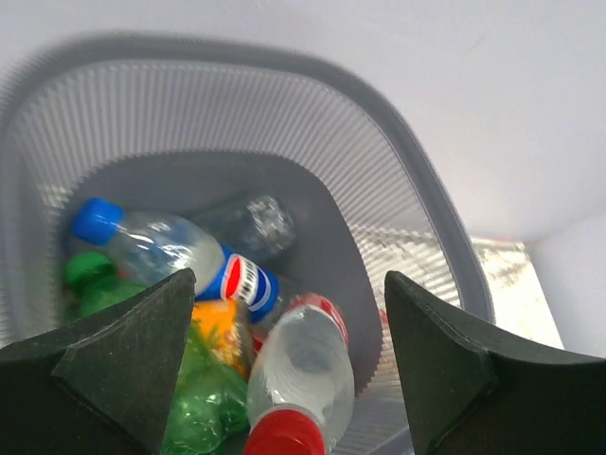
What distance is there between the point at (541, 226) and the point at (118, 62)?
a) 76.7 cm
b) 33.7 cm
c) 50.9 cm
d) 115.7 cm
a
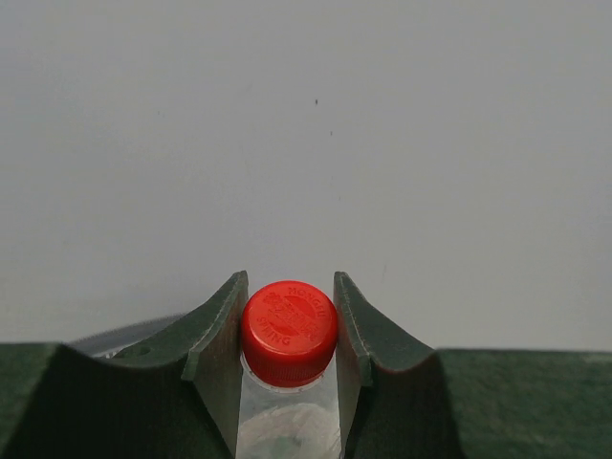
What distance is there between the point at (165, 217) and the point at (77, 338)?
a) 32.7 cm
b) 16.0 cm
b
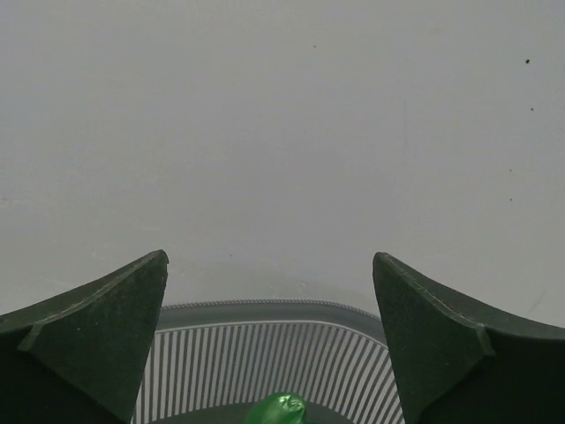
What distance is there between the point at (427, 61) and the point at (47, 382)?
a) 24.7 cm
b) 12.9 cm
a
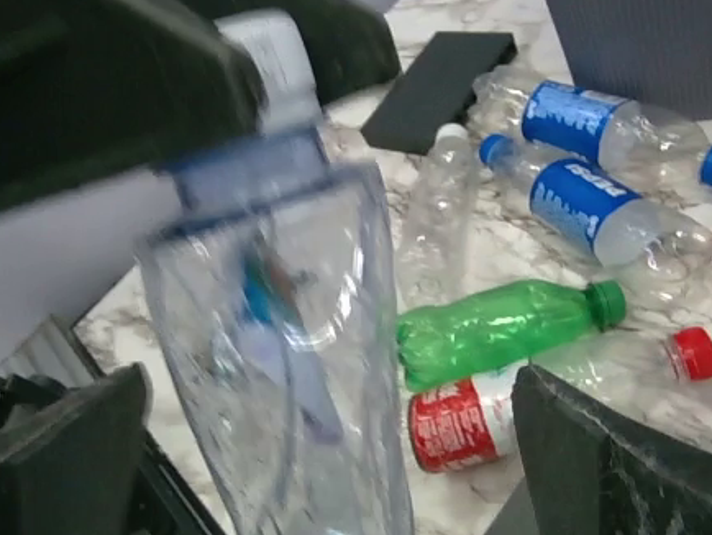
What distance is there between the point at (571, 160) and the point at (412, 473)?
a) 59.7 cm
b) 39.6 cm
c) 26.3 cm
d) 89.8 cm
c
